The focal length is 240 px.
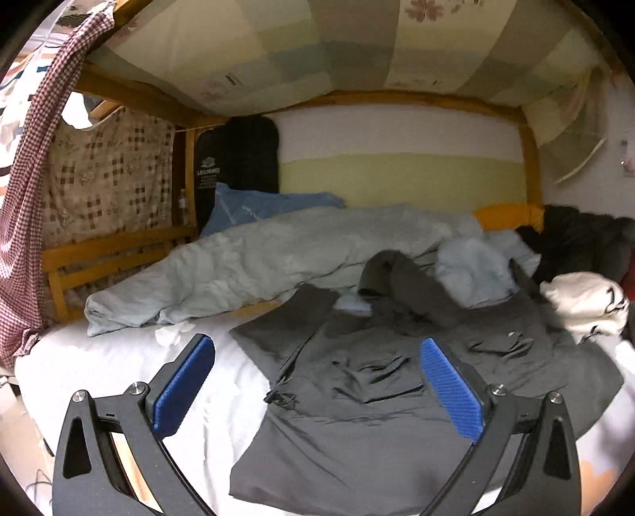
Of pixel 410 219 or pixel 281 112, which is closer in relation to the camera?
pixel 410 219

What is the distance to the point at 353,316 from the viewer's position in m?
0.569

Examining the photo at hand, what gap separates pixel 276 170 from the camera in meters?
1.202

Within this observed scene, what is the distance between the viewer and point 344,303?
68.0cm

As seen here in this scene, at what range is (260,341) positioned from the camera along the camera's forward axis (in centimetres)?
47.9

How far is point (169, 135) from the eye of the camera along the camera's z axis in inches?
39.88

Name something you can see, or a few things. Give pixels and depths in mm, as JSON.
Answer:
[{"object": "white bed sheet", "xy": [119, 365], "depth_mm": 343}, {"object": "crumpled pale blue duvet", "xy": [246, 258], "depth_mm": 792}, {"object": "large dark grey jacket", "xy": [356, 397], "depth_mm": 310}]

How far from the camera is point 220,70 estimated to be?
23.73 inches

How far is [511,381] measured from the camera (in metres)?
0.259

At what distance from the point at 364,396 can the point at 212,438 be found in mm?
217

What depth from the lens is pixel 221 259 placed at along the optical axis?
78.8cm

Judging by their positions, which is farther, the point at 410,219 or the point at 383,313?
the point at 410,219

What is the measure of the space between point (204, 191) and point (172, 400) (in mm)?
1380

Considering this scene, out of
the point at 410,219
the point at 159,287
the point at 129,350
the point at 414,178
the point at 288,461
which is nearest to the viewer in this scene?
the point at 288,461

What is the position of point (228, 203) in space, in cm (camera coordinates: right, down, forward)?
(-45.0, -31.8, 117.6)

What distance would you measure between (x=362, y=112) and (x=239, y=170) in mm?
721

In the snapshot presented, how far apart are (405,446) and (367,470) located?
4.8cm

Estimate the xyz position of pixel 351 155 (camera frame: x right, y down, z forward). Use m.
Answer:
(0.181, -0.557, 1.144)
